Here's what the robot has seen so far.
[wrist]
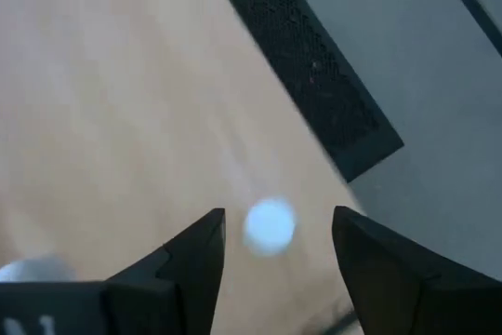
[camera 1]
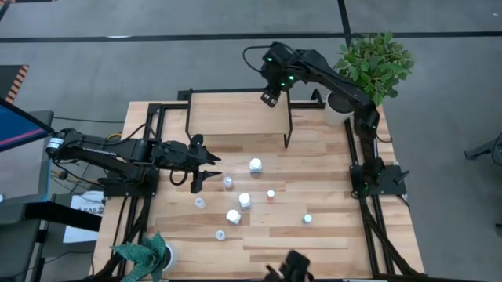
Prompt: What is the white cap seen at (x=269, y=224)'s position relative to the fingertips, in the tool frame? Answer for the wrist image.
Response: 0.0 cm to the left, 2.9 cm down, 4.5 cm forward.

